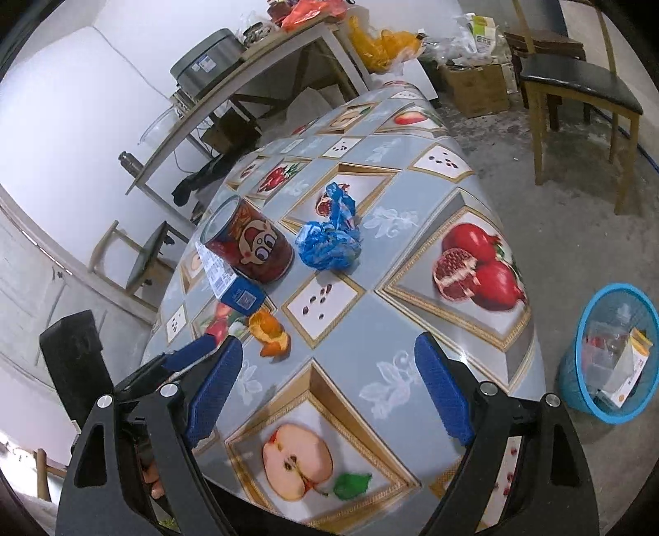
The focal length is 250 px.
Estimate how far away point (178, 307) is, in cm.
39.7
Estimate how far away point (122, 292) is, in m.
1.143
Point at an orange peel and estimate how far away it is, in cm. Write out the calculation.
Location: (271, 329)
Opposite edges: (256, 339), (283, 327)
Size in the image = sqrt((283 - 256)**2 + (339 - 327)**2) = 30 px
Real size ~ 2.8 cm
Depth = focal length * real size / size in the image = 250 * 2.8 / 30 = 23.3 cm
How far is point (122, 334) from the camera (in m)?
1.319
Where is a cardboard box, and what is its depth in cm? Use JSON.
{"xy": [473, 86], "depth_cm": 83.0}
